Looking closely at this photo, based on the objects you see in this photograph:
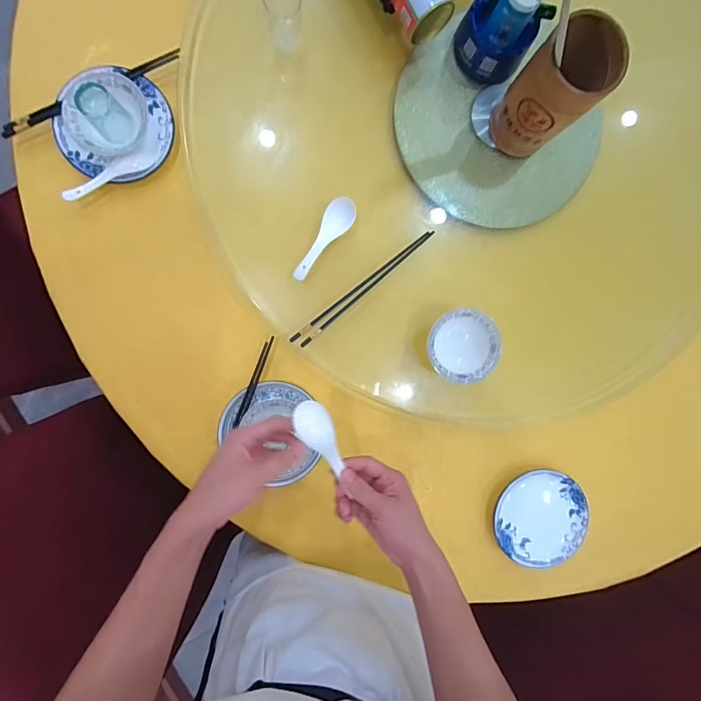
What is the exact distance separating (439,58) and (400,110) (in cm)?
9.9

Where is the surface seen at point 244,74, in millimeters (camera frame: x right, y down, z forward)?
(-166, -432, 607)

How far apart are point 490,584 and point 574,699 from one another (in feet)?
1.01

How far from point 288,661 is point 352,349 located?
40.2 cm

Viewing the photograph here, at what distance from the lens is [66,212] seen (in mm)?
575

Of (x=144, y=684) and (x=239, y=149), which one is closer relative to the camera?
(x=144, y=684)

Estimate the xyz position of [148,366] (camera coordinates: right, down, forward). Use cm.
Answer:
(-32.0, 2.5, 62.4)

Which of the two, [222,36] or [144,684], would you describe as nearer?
[144,684]

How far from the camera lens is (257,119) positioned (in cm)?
61.3

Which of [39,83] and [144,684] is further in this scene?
[39,83]

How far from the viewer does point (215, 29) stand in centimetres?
59.1

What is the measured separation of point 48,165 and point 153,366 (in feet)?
1.08

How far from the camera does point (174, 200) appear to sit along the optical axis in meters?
0.59

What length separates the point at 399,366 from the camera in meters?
0.64

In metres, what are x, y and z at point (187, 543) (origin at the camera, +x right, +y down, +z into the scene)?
(-0.157, 0.186, 0.382)

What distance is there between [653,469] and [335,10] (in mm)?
1052

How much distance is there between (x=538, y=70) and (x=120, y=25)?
65.5cm

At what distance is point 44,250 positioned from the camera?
0.59m

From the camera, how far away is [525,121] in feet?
1.76

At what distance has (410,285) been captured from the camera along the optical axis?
24.63 inches

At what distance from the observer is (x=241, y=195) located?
611 millimetres
